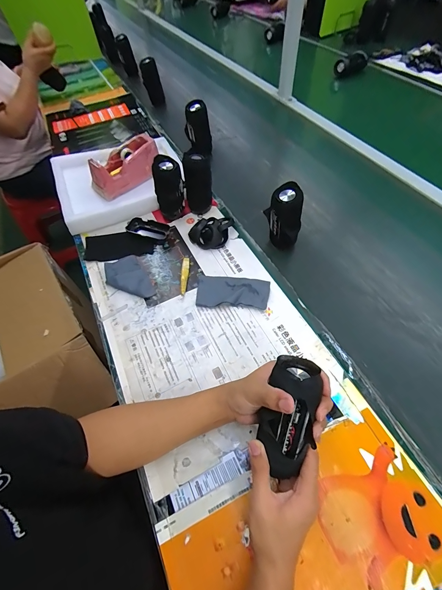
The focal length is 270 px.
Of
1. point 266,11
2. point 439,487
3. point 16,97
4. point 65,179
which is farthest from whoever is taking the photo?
point 266,11

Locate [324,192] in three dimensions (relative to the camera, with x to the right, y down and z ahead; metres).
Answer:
(0.417, -0.412, 1.093)

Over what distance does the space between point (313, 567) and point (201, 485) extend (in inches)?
6.76

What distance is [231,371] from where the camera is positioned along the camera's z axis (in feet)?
1.628

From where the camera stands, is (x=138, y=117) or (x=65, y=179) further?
(x=138, y=117)

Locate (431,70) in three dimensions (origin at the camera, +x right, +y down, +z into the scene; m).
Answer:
(0.923, -0.984, 1.190)

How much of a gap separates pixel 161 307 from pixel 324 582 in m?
0.486

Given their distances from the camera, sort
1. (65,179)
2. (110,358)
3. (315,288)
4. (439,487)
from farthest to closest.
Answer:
(65,179) > (315,288) > (110,358) > (439,487)

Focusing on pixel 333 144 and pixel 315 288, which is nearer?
pixel 315 288

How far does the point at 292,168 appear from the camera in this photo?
1130 millimetres

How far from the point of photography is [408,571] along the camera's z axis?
1.117 feet

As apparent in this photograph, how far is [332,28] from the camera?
5.198 feet

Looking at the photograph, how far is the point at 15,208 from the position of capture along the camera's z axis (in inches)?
51.23

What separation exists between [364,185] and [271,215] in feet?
2.160

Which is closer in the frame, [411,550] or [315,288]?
[411,550]

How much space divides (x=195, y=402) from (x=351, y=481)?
254 millimetres

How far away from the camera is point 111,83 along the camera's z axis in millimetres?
1275

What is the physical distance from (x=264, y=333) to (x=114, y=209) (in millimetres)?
505

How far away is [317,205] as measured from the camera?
1144mm

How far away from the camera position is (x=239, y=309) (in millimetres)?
564

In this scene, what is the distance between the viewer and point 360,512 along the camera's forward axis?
0.376 metres

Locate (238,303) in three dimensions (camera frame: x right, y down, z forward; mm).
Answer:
(37, 17, 570)

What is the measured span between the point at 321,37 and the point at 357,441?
6.959ft
